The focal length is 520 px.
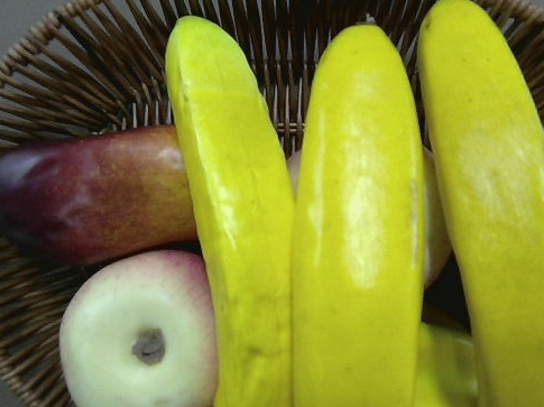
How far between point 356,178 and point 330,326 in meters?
0.045

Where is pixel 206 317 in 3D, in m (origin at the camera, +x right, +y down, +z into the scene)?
(-0.025, 0.045, 0.203)

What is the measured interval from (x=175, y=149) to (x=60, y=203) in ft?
0.169

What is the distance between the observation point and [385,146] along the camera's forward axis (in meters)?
0.156

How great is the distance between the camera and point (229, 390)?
18.4cm

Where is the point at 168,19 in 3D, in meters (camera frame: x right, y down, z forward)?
(-0.047, -0.084, 0.237)

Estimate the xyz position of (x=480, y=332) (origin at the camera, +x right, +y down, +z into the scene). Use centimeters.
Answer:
(6.7, 4.1, 16.5)

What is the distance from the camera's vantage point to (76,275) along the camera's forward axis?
274mm

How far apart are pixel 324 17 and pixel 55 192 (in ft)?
0.459

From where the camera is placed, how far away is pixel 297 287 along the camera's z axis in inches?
6.49

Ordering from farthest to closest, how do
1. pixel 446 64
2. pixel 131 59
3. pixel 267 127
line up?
pixel 131 59 → pixel 267 127 → pixel 446 64

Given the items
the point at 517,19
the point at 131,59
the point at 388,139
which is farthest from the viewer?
the point at 131,59

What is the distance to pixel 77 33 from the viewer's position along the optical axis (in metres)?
0.231

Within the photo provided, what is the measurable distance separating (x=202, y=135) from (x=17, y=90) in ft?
0.358

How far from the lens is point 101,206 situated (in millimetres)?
214

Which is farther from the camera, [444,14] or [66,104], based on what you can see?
[66,104]

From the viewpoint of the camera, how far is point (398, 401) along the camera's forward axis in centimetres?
15.5

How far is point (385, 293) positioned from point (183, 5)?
0.520ft

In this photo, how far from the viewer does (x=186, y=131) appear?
190 mm

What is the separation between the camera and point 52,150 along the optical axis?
0.711ft

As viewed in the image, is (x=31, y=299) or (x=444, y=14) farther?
(x=31, y=299)

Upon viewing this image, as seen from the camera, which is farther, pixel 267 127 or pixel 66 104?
pixel 66 104

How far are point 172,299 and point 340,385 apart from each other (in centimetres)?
7.8
